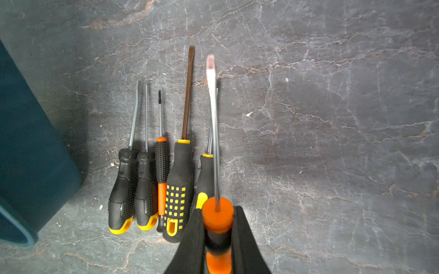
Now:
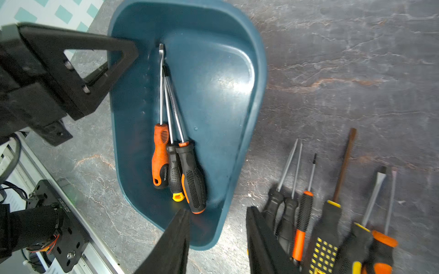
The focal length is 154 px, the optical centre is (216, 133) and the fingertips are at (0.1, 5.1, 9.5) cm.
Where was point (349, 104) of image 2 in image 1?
[186, 17]
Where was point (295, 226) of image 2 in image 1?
[155, 180]
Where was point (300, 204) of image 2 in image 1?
[155, 154]
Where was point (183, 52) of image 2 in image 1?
out of view
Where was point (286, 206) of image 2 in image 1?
[139, 163]
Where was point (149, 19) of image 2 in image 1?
out of view
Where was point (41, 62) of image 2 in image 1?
out of view
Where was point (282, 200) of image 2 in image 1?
[135, 157]
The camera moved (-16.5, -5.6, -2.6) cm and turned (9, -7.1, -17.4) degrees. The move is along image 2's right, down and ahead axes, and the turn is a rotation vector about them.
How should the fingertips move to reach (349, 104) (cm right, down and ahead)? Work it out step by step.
Same point in image 1: (186, 17)
Lens distortion: small
With the camera's turn undone = (186, 17) rotated by (-9, 7.1, 17.4) degrees = (236, 51)
Shift in x = 236 - 349 = -113 px
Pixels from centre = 236 - 216 = 20 px
Depth = (focal length × move right - pixels from centre × move ahead) / shift = (154 × (-16.5) - 20 × (-2.6)) / (-113) = (-2541 - (-52)) / (-113) = -2489 / (-113) = 22.0 cm
Right of the camera ≈ 19.2 cm
Down from the camera ≈ -3.9 cm
From the fingertips = (right, down, depth) - fingertips = (19.2, -3.9, 22.0) - (0.1, 5.1, 9.5) = (19.1, -9.0, 12.5) cm
Between the fingers? no
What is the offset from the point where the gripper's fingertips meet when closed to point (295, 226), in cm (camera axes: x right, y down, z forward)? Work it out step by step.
Same point in image 1: (155, 180)
Lens distortion: small
With the camera's turn undone = (155, 180) rotated by (-9, 7.1, 17.4) degrees = (159, 186)
Shift in x = 159 - 295 = -136 px
Pixels from centre = 159 - 216 = -57 px
Depth = (focal length × move right - pixels from centre × move ahead) / shift = (154 × (-16.5) - (-57) × (-2.6)) / (-136) = (-2541 - 148.2) / (-136) = -2689.2 / (-136) = 19.8 cm
Right of the camera ≈ 10.3 cm
Down from the camera ≈ 11.2 cm
From the fingertips = (right, down, depth) - fingertips = (10.3, 11.2, 19.8) - (0.1, 5.1, 9.5) = (10.2, 6.1, 10.3) cm
Between the fingers? no
